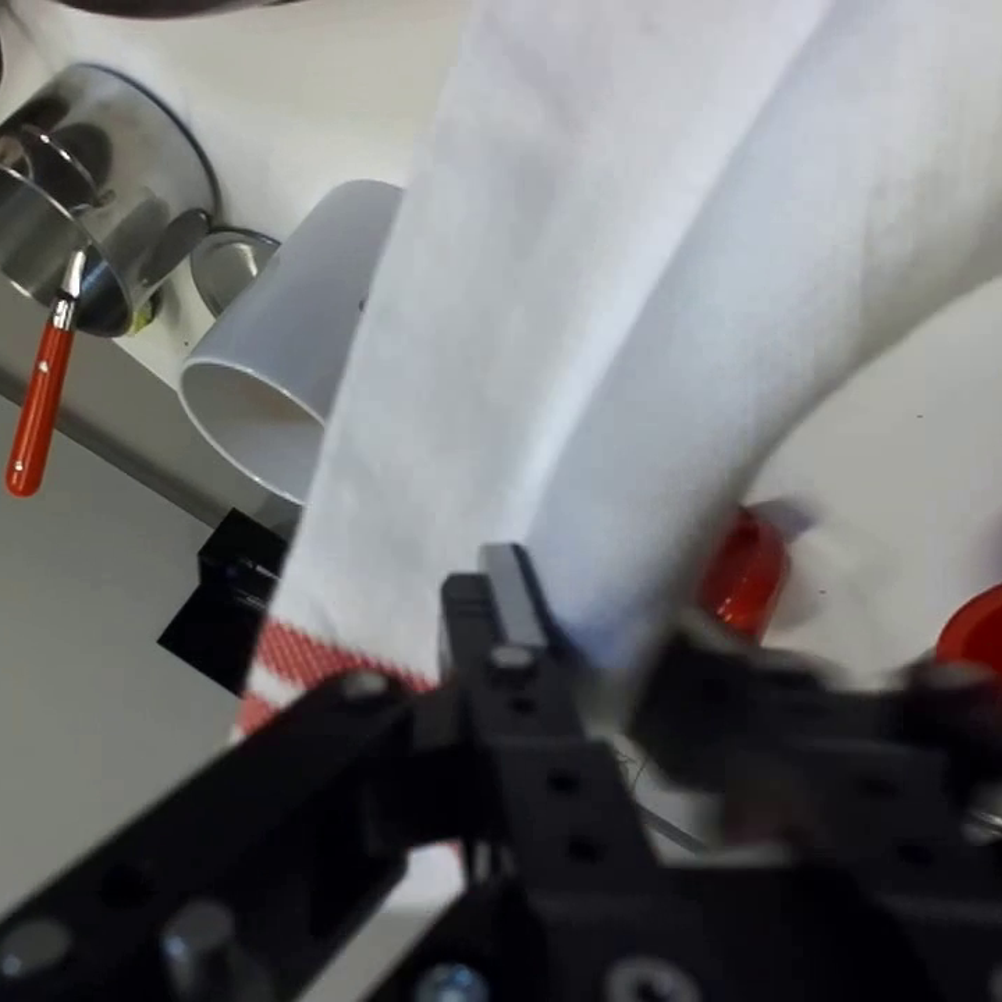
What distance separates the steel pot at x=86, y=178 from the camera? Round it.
40 centimetres
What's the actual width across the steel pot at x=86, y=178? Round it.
10 centimetres
